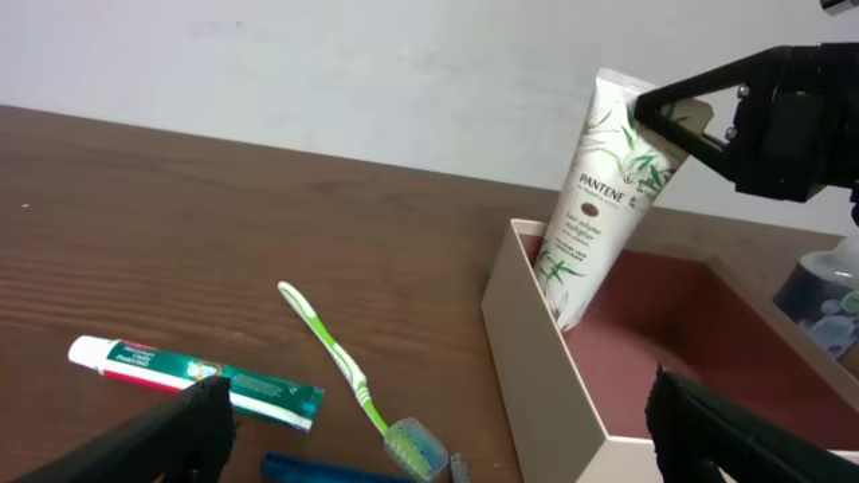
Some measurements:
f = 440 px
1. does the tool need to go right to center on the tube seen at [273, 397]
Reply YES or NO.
NO
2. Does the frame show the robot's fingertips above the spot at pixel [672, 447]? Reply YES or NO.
YES.
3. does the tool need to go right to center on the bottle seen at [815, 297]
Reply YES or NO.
YES
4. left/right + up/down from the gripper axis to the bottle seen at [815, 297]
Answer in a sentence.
Aligning the claw with the bottle seen at [815, 297] in the gripper frame takes 33.8 cm right and 13.8 cm down.
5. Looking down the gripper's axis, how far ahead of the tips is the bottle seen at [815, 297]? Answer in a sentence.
The remaining forward travel before the fingers are even with the bottle seen at [815, 297] is 25.1 cm.
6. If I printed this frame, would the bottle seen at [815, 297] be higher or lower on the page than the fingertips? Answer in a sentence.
In the frame, the bottle seen at [815, 297] appears higher than the fingertips.
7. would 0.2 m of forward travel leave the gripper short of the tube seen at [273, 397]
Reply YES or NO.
NO
